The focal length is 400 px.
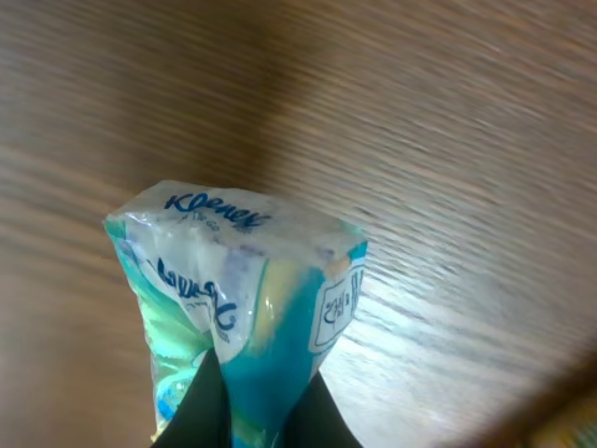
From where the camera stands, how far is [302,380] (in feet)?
0.218

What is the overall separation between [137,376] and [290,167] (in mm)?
109

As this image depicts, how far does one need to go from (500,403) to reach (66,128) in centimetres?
18.3

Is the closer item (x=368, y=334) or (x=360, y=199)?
(x=360, y=199)

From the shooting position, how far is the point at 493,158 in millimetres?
116

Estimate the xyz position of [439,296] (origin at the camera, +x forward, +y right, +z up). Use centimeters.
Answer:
(13.9, 4.6, -2.4)

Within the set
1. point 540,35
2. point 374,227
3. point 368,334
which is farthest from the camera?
point 368,334

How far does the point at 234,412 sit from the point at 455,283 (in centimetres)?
9.4

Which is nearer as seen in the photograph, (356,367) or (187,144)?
(187,144)

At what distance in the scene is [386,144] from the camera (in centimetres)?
11.3

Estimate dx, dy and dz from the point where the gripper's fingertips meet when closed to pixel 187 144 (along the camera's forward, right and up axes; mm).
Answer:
(17, -21, 57)

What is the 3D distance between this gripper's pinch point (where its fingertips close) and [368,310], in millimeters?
58

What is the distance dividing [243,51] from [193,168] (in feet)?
0.115

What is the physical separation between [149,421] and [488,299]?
0.480 feet

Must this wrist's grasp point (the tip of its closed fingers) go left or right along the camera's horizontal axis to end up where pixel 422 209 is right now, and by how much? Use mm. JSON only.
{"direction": "right", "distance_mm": 46}

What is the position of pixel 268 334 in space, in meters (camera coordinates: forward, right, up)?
(0.063, -0.005, -0.017)

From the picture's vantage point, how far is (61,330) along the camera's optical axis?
0.146 m

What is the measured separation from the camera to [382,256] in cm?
13.1

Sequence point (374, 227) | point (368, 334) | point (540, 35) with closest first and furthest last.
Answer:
point (540, 35) < point (374, 227) < point (368, 334)

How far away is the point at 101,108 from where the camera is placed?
0.106 metres

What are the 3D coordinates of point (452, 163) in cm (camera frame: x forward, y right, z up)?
(11.6, 4.2, 1.7)

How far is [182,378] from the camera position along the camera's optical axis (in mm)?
95

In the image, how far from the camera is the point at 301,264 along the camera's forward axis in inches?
2.49

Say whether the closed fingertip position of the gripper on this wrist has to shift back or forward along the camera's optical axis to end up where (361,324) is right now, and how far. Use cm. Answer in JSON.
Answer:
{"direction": "forward", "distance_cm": 5.0}

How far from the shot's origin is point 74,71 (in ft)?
0.332

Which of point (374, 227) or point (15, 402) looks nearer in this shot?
point (374, 227)
